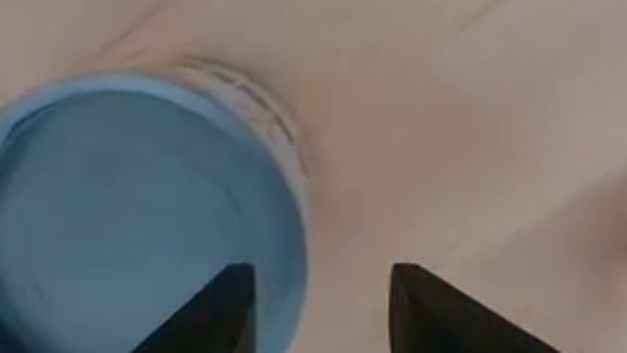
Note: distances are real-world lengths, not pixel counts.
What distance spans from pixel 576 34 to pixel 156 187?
102 millimetres

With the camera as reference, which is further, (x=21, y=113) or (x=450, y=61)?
(x=450, y=61)

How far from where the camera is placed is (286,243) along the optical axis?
12.1 cm

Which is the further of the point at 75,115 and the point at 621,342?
the point at 621,342

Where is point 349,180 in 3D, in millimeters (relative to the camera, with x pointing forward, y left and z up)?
(175, -8, -1)

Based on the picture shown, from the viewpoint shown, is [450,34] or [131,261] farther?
[450,34]

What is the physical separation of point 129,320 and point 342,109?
0.238ft

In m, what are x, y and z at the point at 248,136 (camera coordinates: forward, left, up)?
(0.117, 0.011, 0.007)

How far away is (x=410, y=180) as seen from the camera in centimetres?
17.5

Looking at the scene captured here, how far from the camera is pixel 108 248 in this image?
0.123 meters

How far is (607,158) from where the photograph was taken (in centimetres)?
17.2

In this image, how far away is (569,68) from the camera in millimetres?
168

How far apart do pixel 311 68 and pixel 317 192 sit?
0.030 m

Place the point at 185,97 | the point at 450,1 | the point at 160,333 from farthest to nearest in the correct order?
the point at 450,1, the point at 185,97, the point at 160,333

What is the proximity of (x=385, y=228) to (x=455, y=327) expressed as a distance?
0.093 m

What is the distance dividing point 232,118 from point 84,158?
1.03 inches

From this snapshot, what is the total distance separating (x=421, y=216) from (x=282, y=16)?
0.058 metres

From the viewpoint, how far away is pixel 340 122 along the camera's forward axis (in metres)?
0.172

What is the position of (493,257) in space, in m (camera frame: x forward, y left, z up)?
(0.178, -0.042, -0.019)

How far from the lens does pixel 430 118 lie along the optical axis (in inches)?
6.74

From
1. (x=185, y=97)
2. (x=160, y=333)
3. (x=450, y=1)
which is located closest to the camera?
(x=160, y=333)

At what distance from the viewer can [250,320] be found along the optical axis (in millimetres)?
87

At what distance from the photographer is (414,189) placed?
17.5 cm
